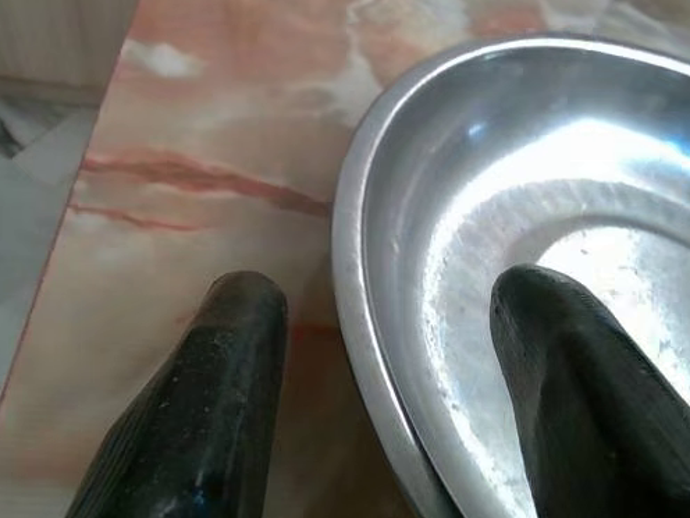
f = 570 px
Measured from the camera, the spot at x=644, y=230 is 171 millimetres away.
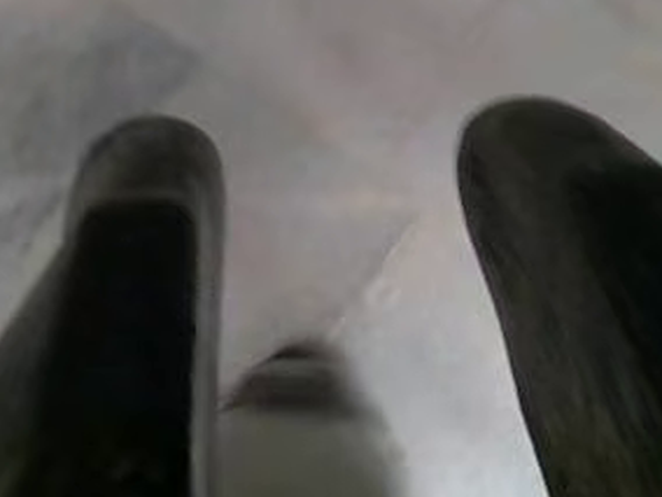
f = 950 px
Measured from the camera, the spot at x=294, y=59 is 628 millimetres away.
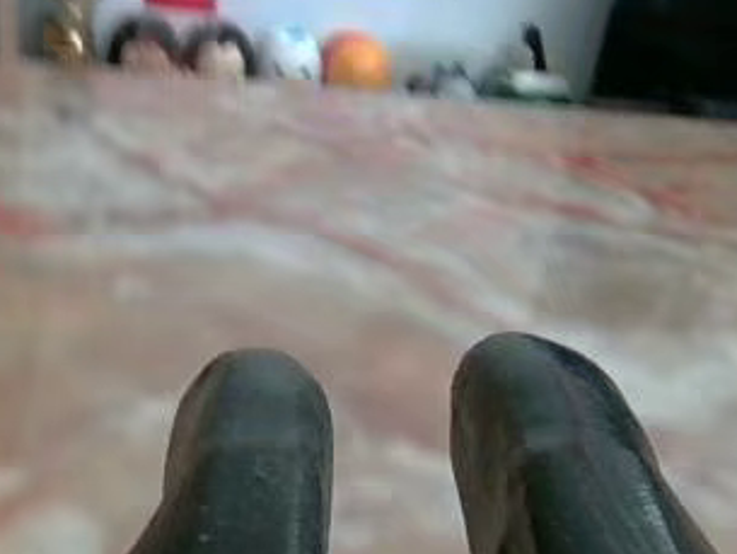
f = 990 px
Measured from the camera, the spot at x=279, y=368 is 98 millimetres away.
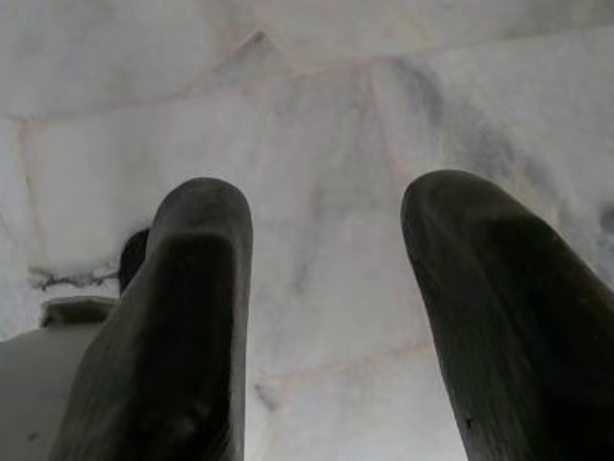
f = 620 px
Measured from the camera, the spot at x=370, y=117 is 677 millimetres away.
